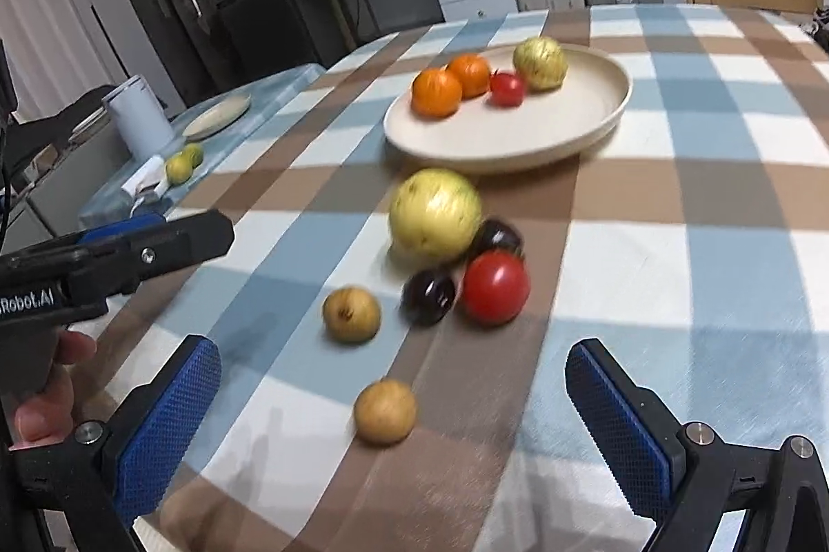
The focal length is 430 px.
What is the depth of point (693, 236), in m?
0.179
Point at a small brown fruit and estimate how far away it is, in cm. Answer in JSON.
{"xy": [385, 409], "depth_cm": 14.9}
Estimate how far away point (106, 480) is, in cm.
5.6
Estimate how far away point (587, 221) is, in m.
0.216
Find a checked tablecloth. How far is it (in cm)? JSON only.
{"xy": [717, 232], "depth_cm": 17.4}
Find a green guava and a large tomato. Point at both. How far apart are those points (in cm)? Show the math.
Green guava: at (434, 213), depth ≈ 20.0 cm
Large tomato: at (497, 288), depth ≈ 17.3 cm
Gap in the image plane ≈ 4.0 cm
Depth gap = 20.0 - 17.3 = 2.7 cm
Total distance = sqrt(gap in the image plane^2 + depth gap^2) = sqrt(4.0^2 + 2.7^2) = 4.8 cm
